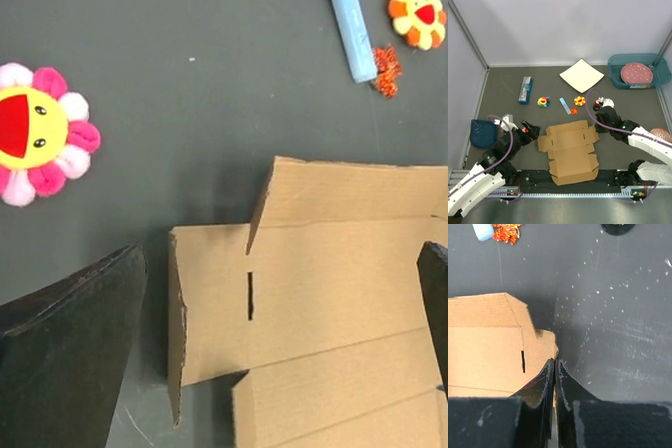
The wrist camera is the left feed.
In the gripper's forward direction, the gap from the tips to the pink flower toy at (17, 131) measures 7.8 centimeters.
Straight-line range from the fingertips to the cardboard at (367, 303): 22.4 centimeters.
To reach the pink flower toy at (17, 131), the hand has to go left.
